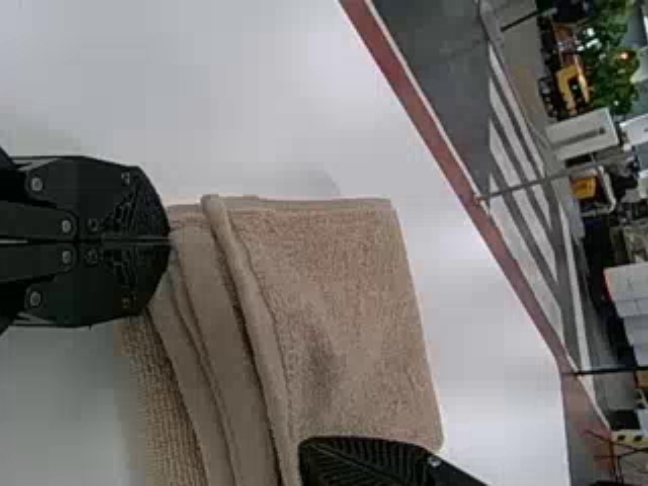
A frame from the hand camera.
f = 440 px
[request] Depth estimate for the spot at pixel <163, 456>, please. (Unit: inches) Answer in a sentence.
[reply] Seen from the camera, the spot at pixel <163, 456> lies at a depth of 7.6in.
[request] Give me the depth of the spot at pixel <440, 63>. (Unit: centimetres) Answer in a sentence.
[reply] From where the picture was taken, the spot at pixel <440, 63> is about 370.5cm away.
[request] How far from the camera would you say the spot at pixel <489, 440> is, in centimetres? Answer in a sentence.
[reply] From where the picture was taken, the spot at pixel <489, 440> is about 48.5cm away.
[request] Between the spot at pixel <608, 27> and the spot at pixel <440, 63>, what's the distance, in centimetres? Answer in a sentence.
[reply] Measured point to point, the spot at pixel <608, 27> and the spot at pixel <440, 63> are 620.5cm apart.
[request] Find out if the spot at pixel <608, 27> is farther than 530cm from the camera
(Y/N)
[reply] Y
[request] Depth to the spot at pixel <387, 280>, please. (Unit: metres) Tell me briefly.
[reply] The depth of the spot at pixel <387, 280> is 0.316m.
